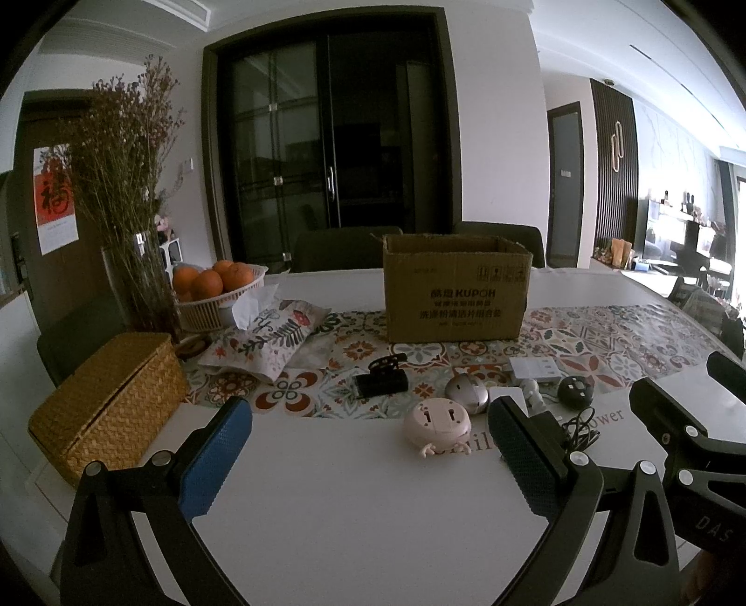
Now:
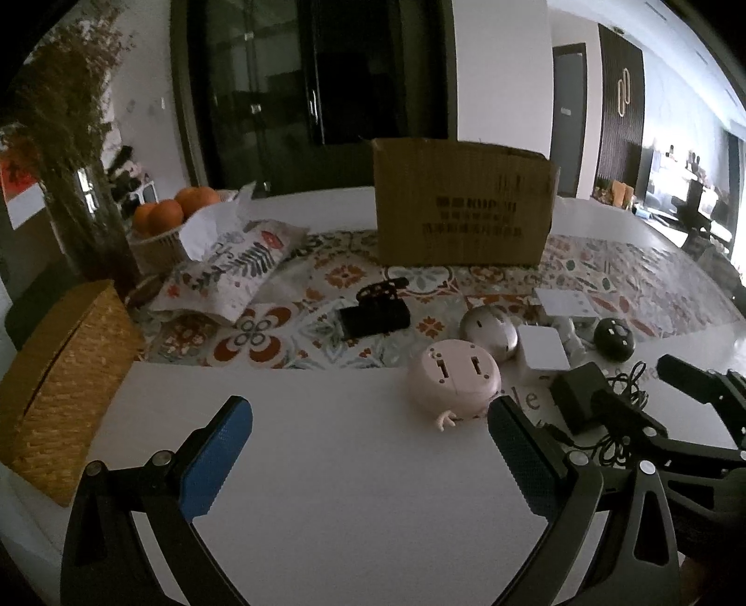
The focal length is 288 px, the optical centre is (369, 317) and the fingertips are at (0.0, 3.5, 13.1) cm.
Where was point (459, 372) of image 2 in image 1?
[438, 419]
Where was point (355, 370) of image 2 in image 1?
[365, 420]
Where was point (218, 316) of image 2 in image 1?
[262, 375]
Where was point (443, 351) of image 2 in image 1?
[429, 405]
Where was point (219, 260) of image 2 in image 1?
[261, 331]
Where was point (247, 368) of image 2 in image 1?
[282, 415]
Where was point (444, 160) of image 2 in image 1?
[436, 260]
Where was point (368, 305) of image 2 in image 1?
[377, 373]
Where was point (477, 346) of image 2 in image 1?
[454, 402]
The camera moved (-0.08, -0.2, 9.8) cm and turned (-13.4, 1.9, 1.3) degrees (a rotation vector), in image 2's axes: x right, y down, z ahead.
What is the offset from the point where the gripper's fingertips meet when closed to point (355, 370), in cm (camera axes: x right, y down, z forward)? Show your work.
Match in image 1: (365, 420)
Lens distortion: too large to triangulate
Depth ~ 24.4 cm
Right of the camera ~ -1.3 cm
Down from the camera ~ 4.6 cm
From the fingertips = (right, down, depth) - fingertips = (-1.3, 4.6, 24.4) - (0.0, 3.5, 13.1) = (-1.3, 1.1, 11.3) cm
Between the fingers? no
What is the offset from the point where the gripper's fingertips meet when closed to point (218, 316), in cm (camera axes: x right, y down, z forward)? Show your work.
Match in image 1: (262, 375)
Lens distortion: too large to triangulate
Depth ~ 26.1 cm
Right of the camera ~ -15.3 cm
Down from the camera ~ -0.1 cm
From the fingertips = (right, down, depth) - fingertips = (-15.3, -0.1, 26.1) - (0.0, 3.5, 13.1) = (-15.3, -3.6, 13.0) cm
Between the fingers? no
